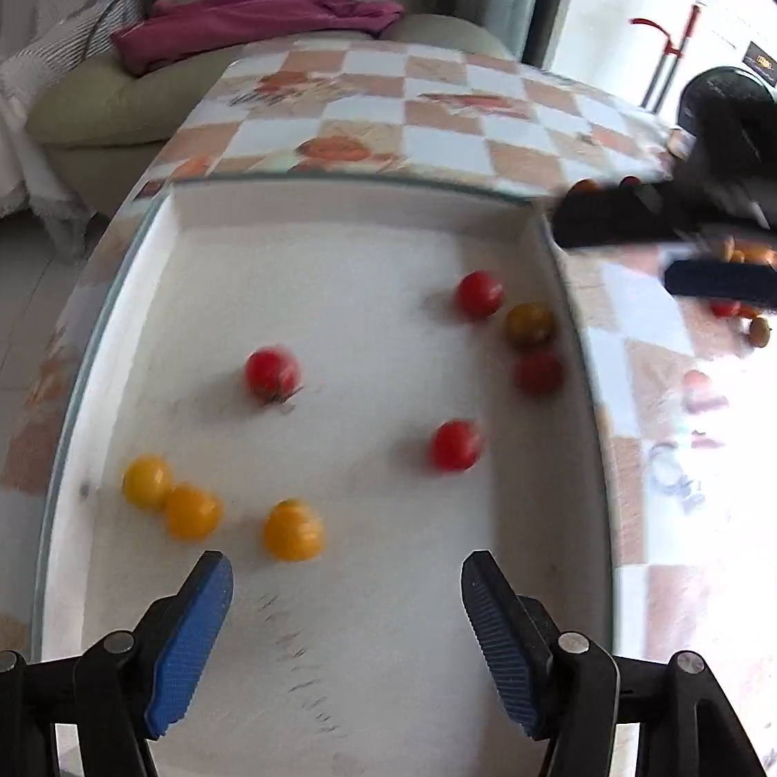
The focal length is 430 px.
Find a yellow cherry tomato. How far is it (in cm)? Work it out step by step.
Pixel: (294, 528)
Edge pixels: (293, 499), (293, 561)
Size in pixels = 561 - 499 = 62 px
True size ≈ 2.2 cm
Depth = focal length * true size / size in pixels = 430 * 2.2 / 62 = 15.3 cm
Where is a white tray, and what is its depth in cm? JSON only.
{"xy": [344, 715], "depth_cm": 13.8}
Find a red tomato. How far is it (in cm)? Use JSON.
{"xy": [478, 294], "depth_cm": 18.4}
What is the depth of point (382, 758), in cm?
13.2
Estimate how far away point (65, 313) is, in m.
0.206
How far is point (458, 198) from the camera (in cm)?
19.8
